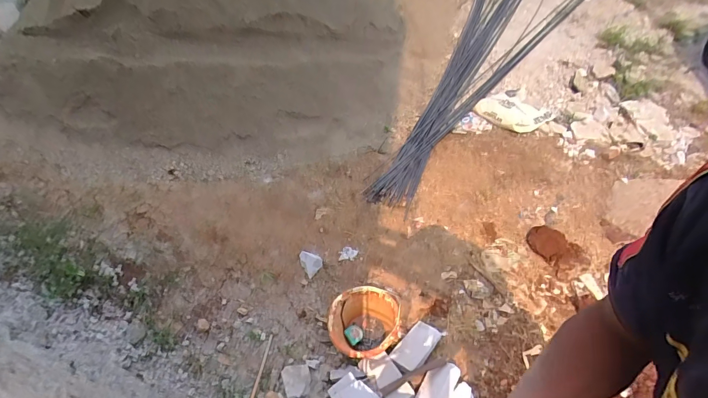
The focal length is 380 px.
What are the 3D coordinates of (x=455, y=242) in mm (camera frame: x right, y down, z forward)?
(455, 198, 1691)

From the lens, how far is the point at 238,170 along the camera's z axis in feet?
7.15

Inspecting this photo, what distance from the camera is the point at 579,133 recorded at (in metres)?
2.18

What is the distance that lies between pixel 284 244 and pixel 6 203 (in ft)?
5.04

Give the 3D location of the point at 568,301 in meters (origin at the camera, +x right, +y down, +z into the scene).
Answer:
(0.856, 0.407, 1.501)

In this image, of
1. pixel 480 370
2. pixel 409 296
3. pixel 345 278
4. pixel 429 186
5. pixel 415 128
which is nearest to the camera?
pixel 480 370

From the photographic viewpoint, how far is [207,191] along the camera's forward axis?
2033 millimetres

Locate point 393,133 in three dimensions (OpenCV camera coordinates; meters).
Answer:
(0.250, -0.410, 2.369)

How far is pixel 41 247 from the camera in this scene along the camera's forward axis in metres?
1.79

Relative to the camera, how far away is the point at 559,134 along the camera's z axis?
225.6 cm

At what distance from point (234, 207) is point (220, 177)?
0.35 m

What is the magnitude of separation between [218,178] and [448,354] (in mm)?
1534

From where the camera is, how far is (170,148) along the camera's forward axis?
219.6 centimetres

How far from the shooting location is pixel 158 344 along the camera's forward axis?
5.003 feet

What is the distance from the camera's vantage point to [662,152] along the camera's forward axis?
205.0cm

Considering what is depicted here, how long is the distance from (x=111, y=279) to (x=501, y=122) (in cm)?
227.1

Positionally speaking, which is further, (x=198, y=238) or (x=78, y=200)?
(x=78, y=200)

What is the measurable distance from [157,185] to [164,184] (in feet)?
0.13

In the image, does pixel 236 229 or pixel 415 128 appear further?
pixel 415 128

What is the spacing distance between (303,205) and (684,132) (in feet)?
7.08

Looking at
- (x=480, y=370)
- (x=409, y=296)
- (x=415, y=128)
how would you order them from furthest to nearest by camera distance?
(x=415, y=128) > (x=409, y=296) > (x=480, y=370)

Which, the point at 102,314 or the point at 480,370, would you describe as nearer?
the point at 480,370

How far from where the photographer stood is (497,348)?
4.599ft
